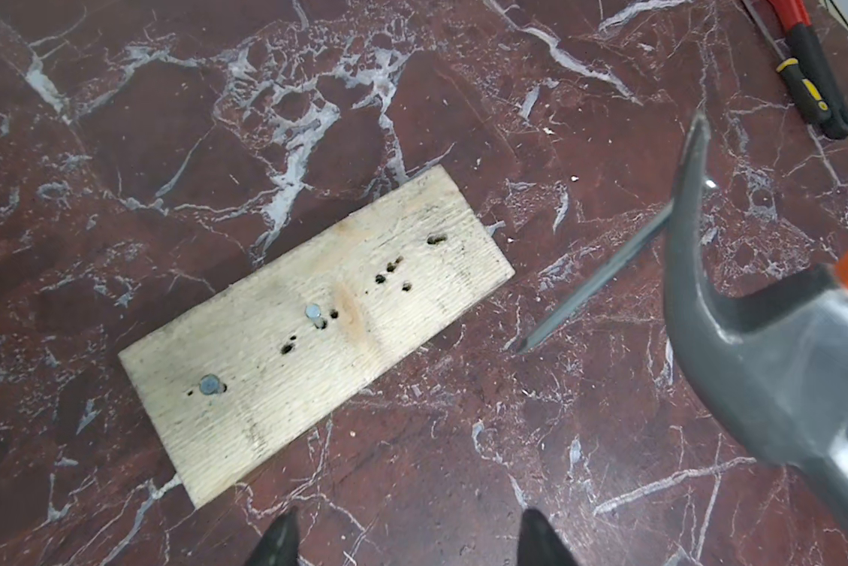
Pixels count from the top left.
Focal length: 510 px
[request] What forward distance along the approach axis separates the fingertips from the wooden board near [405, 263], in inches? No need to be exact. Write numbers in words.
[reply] eight inches
